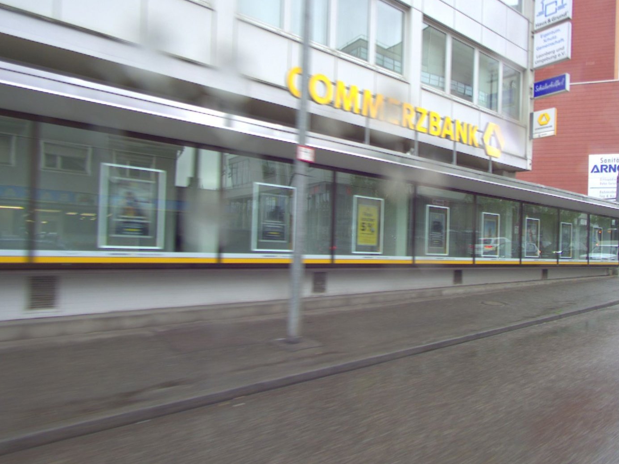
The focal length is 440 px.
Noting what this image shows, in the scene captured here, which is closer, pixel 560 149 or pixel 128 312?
pixel 128 312

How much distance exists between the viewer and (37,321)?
20.1 ft

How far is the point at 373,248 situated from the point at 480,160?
447cm

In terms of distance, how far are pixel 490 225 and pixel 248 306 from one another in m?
8.34

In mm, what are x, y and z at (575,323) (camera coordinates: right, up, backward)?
(4910, -1624, -7998)

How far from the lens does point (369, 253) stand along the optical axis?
380 inches

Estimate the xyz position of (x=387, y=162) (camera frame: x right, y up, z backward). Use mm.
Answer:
(1646, 1388, -9255)

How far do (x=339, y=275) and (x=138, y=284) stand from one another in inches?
166

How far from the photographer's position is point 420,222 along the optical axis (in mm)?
12486

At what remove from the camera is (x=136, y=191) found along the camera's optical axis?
7.13m

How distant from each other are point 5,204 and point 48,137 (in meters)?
1.18

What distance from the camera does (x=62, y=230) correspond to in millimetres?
7295

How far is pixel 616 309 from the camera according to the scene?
9.75m

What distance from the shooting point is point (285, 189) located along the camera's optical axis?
9861 millimetres

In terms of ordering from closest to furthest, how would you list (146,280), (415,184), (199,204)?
(146,280) < (199,204) < (415,184)

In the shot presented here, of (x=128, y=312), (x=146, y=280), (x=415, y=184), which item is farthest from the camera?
(x=415, y=184)

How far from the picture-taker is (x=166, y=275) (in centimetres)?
750

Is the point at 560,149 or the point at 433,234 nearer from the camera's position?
the point at 433,234

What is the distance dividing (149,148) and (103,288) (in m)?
2.46

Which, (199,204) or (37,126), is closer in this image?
(37,126)

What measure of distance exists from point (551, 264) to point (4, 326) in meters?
14.8

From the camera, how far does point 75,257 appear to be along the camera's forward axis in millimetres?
6337

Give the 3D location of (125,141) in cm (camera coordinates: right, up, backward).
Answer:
(-286, 136, -702)
